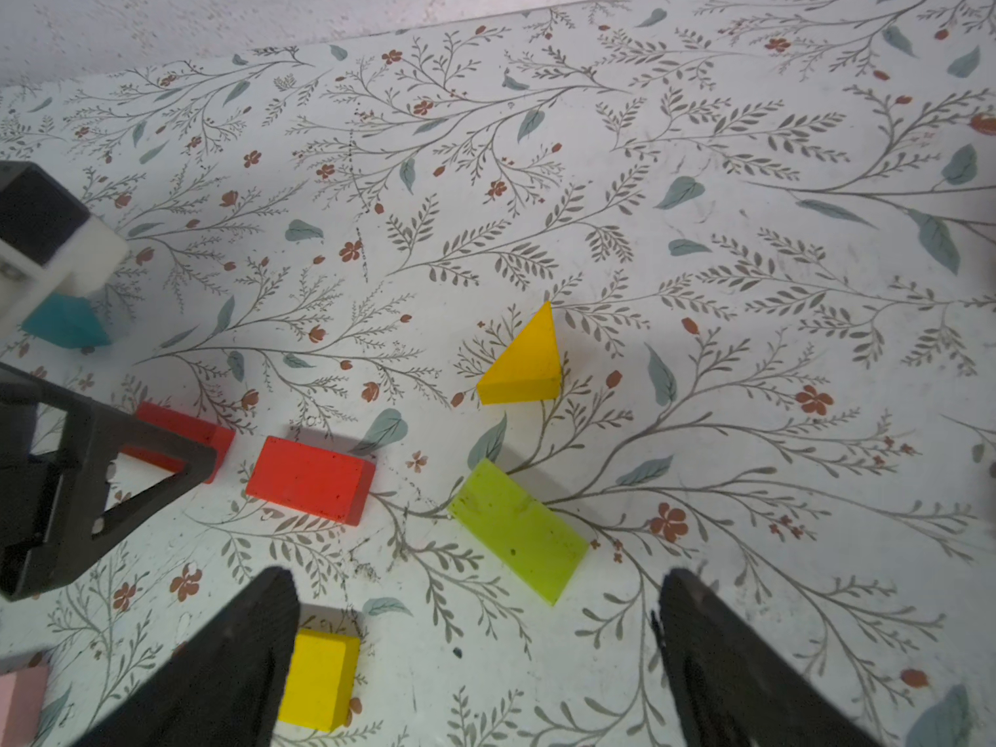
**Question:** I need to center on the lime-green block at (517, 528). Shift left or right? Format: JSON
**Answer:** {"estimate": "right"}

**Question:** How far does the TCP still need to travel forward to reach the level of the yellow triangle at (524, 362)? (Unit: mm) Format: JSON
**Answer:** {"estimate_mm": 128}

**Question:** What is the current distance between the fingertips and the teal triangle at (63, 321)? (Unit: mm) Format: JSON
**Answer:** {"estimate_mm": 337}

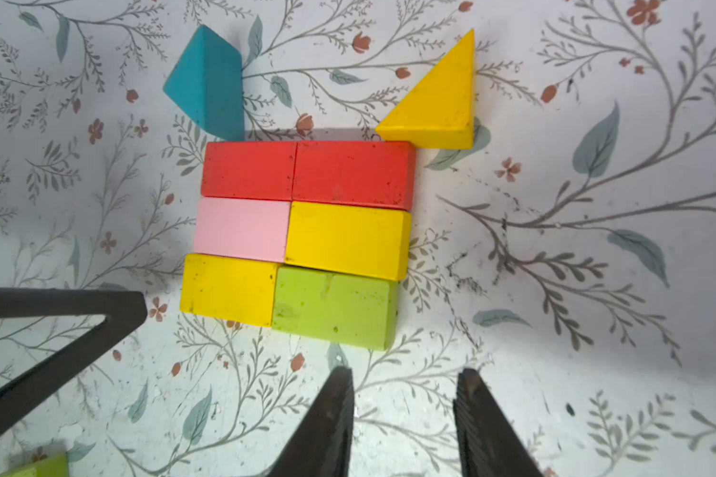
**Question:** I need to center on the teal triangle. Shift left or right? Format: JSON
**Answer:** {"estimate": "left"}

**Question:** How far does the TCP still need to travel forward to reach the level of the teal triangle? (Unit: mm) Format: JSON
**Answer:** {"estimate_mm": 119}

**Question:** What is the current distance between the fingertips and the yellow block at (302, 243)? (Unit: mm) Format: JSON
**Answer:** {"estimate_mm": 90}

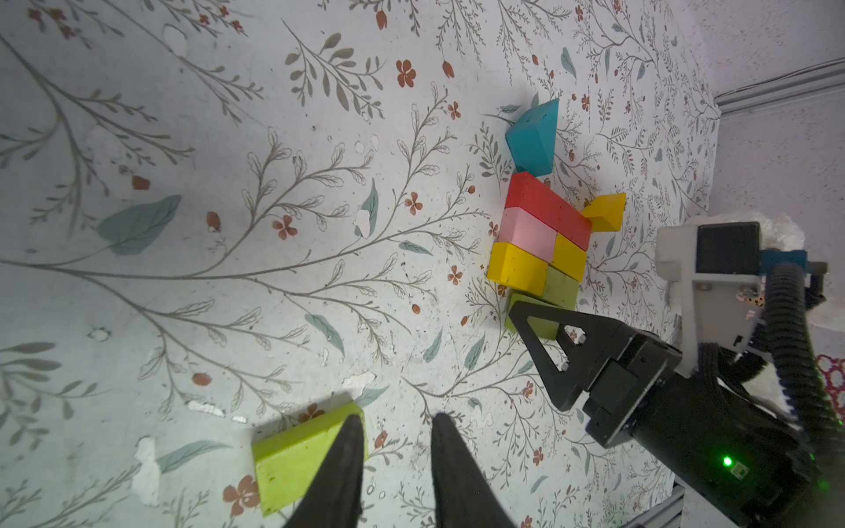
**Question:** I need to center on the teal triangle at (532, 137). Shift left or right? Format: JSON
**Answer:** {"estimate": "right"}

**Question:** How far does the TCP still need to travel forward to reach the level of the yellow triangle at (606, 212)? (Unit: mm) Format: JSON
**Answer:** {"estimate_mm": 226}

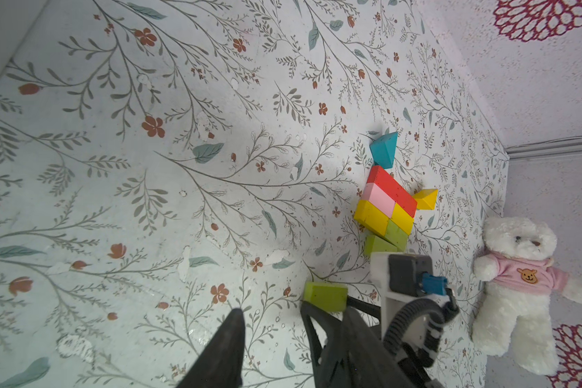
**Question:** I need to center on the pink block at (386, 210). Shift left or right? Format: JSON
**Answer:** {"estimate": "right"}

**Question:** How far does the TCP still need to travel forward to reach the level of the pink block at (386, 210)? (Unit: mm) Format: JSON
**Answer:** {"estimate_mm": 249}

